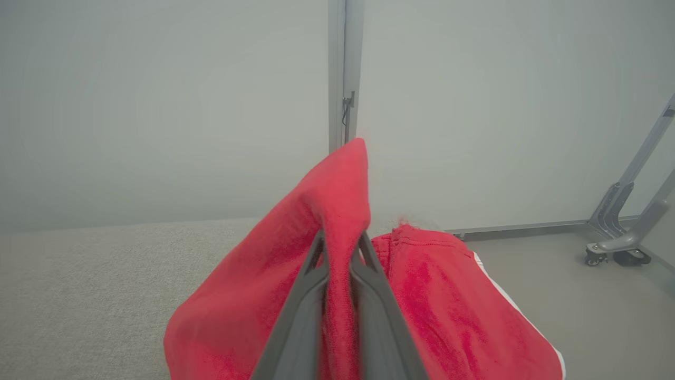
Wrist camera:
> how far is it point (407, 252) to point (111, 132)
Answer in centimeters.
68.4 cm.
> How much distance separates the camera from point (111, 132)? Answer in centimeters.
56.0 cm.
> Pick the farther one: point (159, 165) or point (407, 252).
Point (159, 165).
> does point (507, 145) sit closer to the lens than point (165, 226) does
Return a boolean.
False
